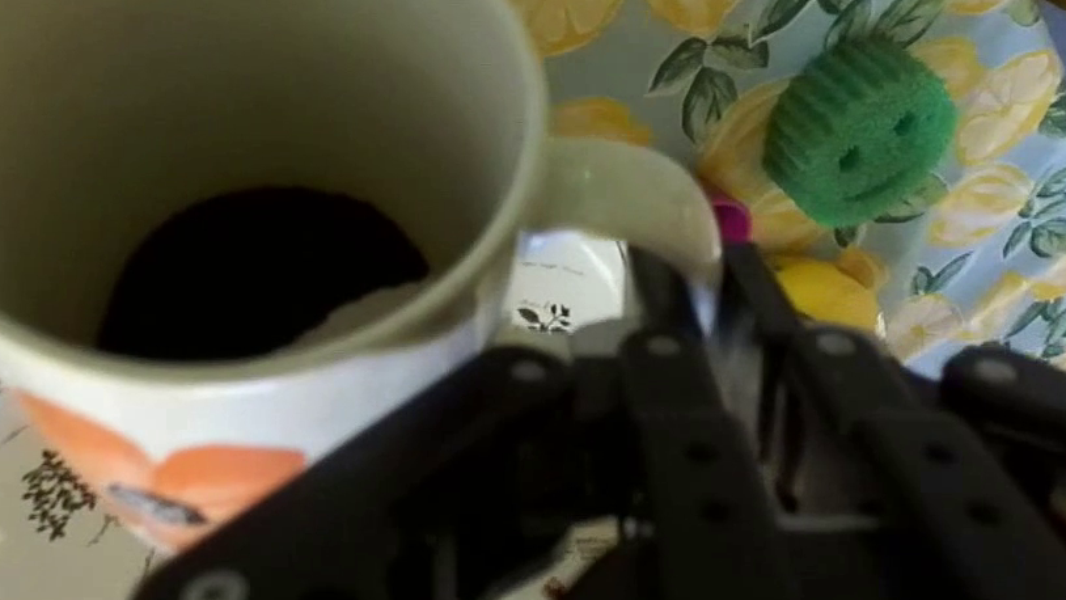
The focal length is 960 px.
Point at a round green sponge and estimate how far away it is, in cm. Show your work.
Pixel: (863, 121)
Endpoints: (790, 196), (923, 64)
Size in the image = √((923 − 790)² + (196 − 64)²) = 187 px
Actual size ≈ 8.8 cm
Distance = focal length × actual size ÷ size in the image = 960 × 8.8 ÷ 187 = 45.2 cm
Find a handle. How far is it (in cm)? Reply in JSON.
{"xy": [618, 193], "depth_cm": 16.3}
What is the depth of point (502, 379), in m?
0.117
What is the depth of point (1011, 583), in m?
0.076
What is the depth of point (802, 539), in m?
0.093
